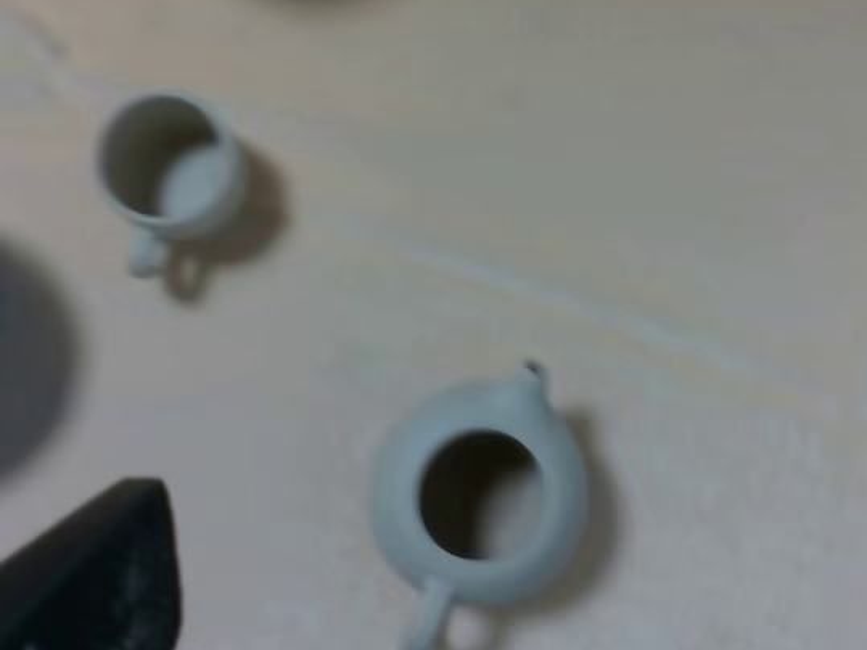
> Confirm or deny: the cup seen at (169, 158) is wider than 1.1 inches. (Y/N)
Y
> Tell me how far into the scene the cup seen at (169, 158) sits, measured from the camera. Give it in inches.
Roughly 16.9 inches.
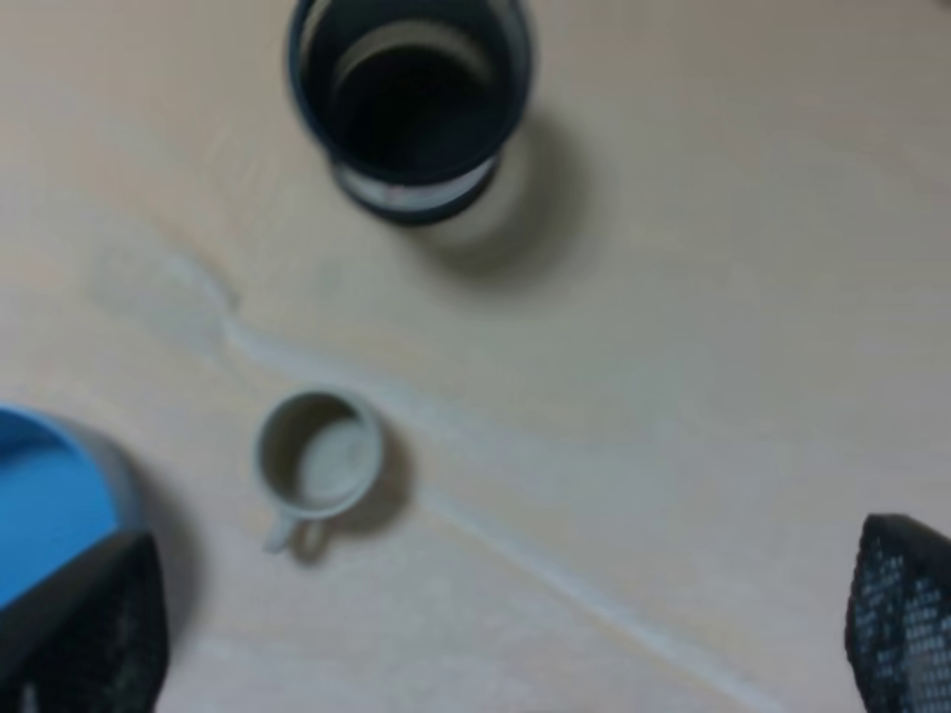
> Tell me how far into the scene the cup seen at (321, 449) sits, measured from the camera. Give it in inches.
Roughly 16.4 inches.
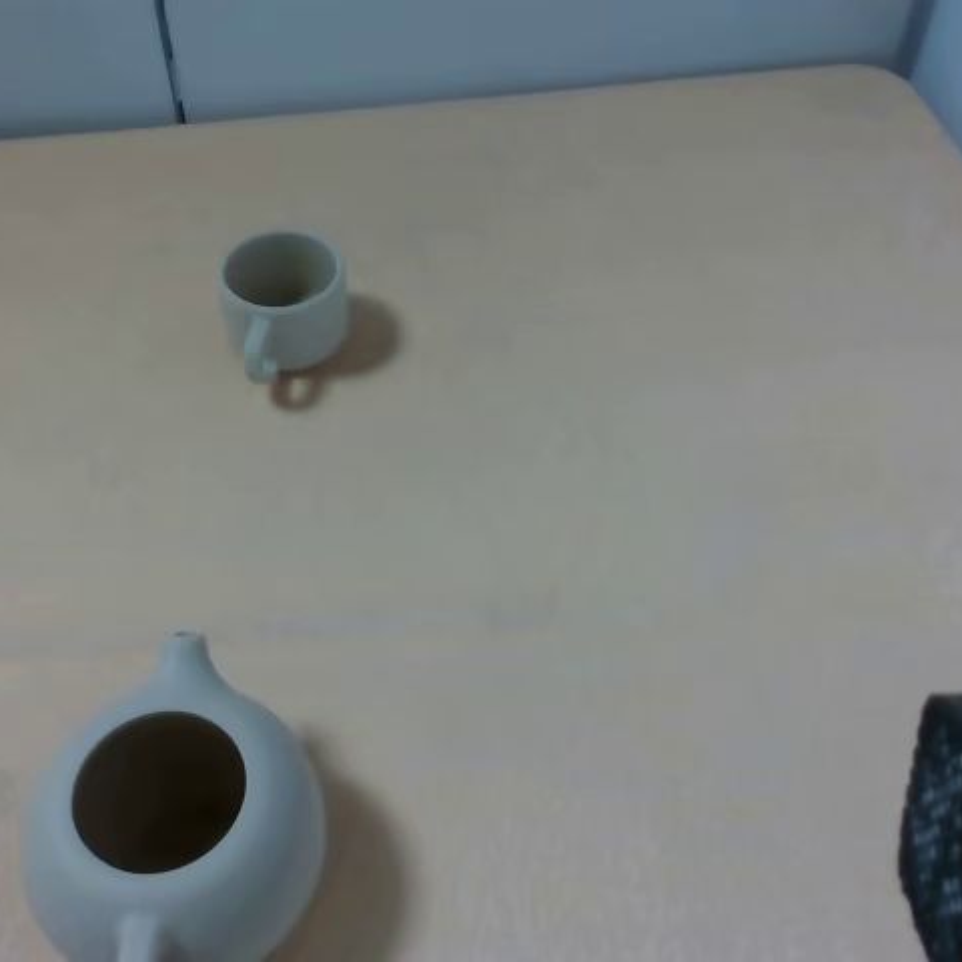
> Tell me how far into the scene the cup seen at (281, 281) sits, measured from the camera. Give it in inches.
Roughly 21.8 inches.
